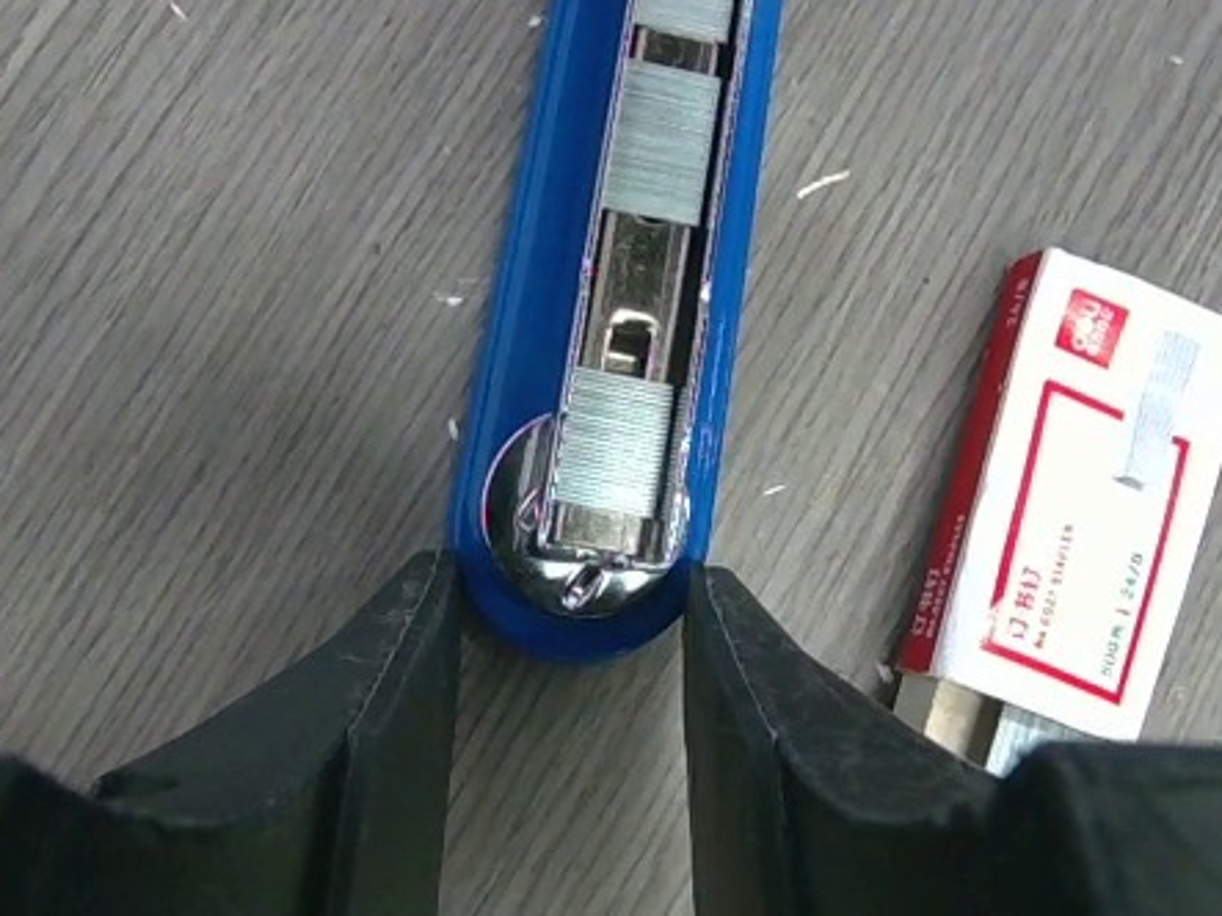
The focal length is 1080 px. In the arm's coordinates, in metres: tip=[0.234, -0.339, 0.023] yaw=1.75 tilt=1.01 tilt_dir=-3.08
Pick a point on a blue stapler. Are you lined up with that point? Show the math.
Blue stapler: at (583, 509)
Where the gripper would land if lowered straight down: (563, 580)
Gap right in the image ~ 0.001 m
Gap up in the image ~ 0.009 m
Image right, in the arm's axes = (cos(yaw), sin(yaw)) = (cos(1.75), sin(1.75)) = (-0.178, 0.984)
Image up, in the arm's axes = (-sin(yaw), cos(yaw)) = (-0.984, -0.178)
Move = gap right * image right + gap up * image up = 0.001 * (-0.178, 0.984) + 0.009 * (-0.984, -0.178) = (-0.009, -0.001) m
Target = tip + move = (0.234, -0.339) + (-0.009, -0.001) = (0.225, -0.340) m
Distance to move = sqrt((-0.009)**2 + (-0.001)**2) = 0.009 m
Lined up (within 0.02 m)? 0.009 < 0.02, so yes
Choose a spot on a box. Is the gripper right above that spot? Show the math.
Box: at (1110, 384)
Where the gripper would land if lowered straight down: (563, 580)
Gap right in the image ~ 0.084 m
Gap up in the image ~ 0.030 m
Image right, in the arm's axes = (cos(yaw), sin(yaw)) = (cos(1.75), sin(1.75)) = (-0.178, 0.984)
Image up, in the arm's axes = (-sin(yaw), cos(yaw)) = (-0.984, -0.178)
Move = gap right * image right + gap up * image up = 0.084 * (-0.178, 0.984) + 0.030 * (-0.984, -0.178) = (-0.044, 0.077) m
Target = tip + move = (0.234, -0.339) + (-0.044, 0.077) = (0.190, -0.262) m
Distance to move = sqrt((-0.044)**2 + 0.077**2) = 0.089 m
Lined up (within 0.02 m)? 0.089 >= 0.02, so no
